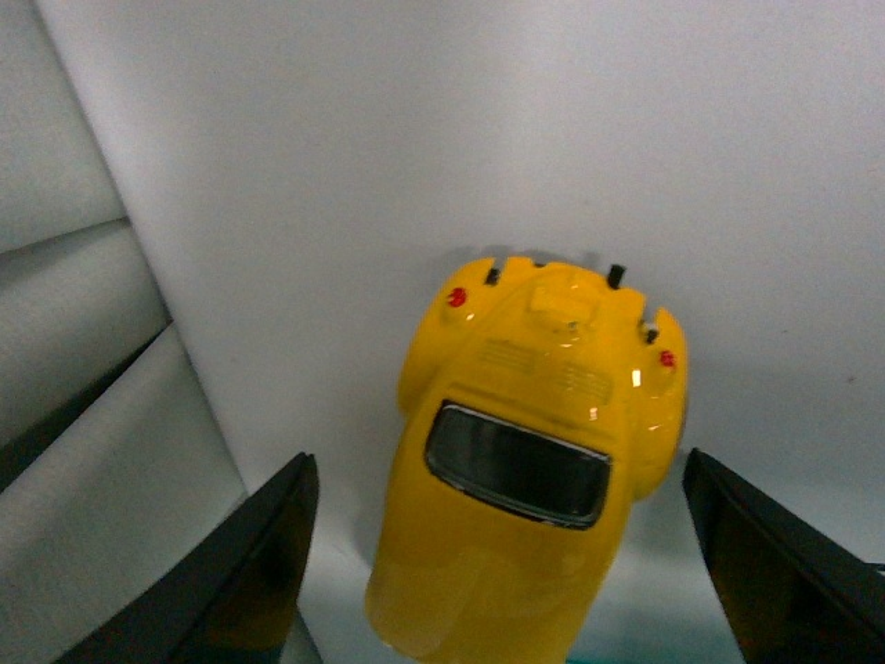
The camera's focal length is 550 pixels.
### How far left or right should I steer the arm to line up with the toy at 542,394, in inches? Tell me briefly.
Close to 0.2in to the right.

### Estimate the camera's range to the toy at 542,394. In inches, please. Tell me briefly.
The camera is 3.1in from the toy at 542,394.

